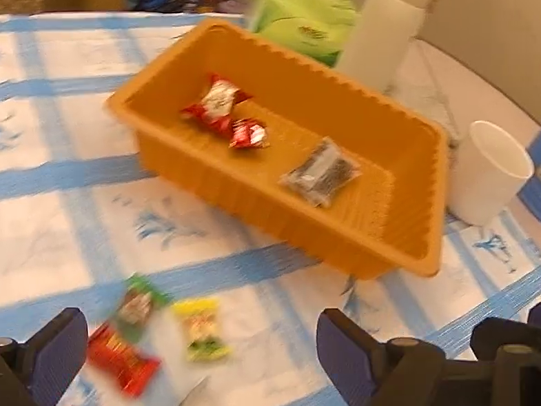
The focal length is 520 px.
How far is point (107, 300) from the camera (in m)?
0.333
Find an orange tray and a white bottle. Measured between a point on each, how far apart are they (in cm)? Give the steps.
Orange tray: at (417, 170), depth ≈ 46.3 cm
White bottle: at (389, 22), depth ≈ 50.1 cm
Gap in the image plane ≈ 16.0 cm
Depth gap = 50.1 - 46.3 = 3.8 cm
Total distance = sqrt(gap in the image plane^2 + depth gap^2) = sqrt(16.0^2 + 3.8^2) = 16.4 cm
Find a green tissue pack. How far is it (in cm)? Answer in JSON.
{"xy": [303, 15], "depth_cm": 58.8}
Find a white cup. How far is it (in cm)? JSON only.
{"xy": [489, 174], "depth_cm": 43.9}
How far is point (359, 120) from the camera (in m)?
0.498
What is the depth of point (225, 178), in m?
0.377
